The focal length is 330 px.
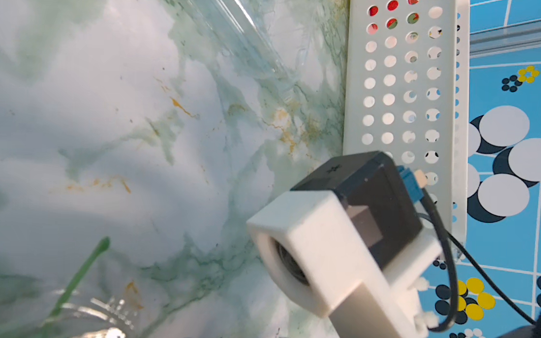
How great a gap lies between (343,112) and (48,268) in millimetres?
262

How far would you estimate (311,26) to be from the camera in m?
0.245

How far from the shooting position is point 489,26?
0.717 m

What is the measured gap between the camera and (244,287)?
177mm

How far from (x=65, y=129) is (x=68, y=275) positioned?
1.68 inches

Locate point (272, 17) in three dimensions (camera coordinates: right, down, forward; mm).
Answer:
(0, -85, 198)

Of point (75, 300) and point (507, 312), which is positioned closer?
point (75, 300)

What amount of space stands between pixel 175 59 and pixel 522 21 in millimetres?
792

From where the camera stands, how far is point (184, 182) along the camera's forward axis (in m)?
0.137

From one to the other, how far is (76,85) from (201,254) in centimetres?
8.5

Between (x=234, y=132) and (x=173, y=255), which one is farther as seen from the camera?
(x=234, y=132)

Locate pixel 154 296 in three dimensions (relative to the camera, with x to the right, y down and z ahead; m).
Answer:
(-0.046, 0.047, 0.123)

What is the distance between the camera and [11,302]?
3.17 inches

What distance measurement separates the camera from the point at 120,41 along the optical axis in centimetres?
10.9

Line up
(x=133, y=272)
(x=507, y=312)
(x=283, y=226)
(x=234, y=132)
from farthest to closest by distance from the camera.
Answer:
1. (x=507, y=312)
2. (x=234, y=132)
3. (x=133, y=272)
4. (x=283, y=226)

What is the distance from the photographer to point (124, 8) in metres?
0.111

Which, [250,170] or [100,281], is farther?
[250,170]

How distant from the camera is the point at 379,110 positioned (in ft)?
0.912

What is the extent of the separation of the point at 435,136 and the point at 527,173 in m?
0.572

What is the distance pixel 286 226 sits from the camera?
0.090 m

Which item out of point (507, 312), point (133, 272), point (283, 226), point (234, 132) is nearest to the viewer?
point (283, 226)

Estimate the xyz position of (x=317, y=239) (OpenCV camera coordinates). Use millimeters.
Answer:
(12, 18, 90)
